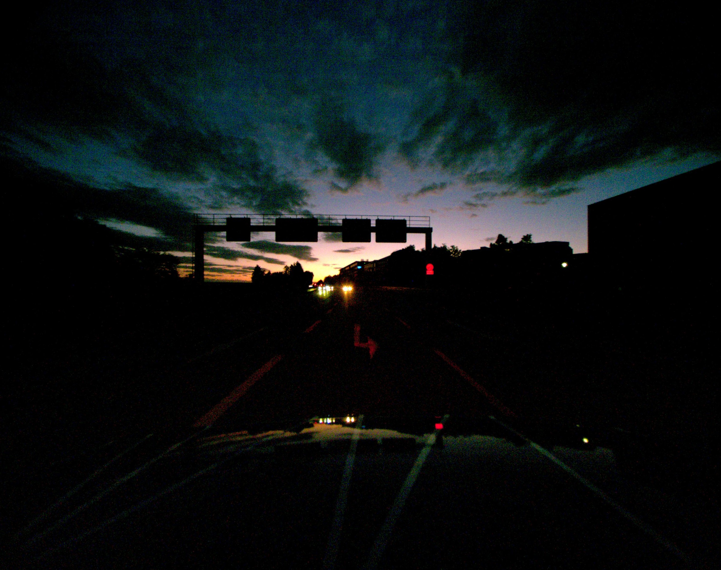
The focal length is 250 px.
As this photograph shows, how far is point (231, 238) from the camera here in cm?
2392

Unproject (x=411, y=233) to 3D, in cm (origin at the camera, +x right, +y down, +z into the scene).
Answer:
(478, -518, 2429)

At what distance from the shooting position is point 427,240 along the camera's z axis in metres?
23.9

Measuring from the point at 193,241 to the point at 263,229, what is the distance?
6.39 m

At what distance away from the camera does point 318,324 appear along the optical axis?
11.3 metres

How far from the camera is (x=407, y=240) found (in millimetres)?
24824

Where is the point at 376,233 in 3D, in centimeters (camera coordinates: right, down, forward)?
(138, -519, 2443)

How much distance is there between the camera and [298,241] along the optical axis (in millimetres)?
24242

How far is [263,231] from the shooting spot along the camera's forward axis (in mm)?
23598

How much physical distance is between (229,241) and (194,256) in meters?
3.25

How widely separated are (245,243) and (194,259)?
4567 millimetres

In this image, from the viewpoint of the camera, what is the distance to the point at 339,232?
23.9 m

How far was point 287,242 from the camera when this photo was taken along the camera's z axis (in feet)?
79.2

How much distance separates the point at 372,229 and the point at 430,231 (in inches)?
215

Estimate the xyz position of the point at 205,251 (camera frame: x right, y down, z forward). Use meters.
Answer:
(-14.79, -3.45, 23.99)

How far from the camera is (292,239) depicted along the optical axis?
953 inches
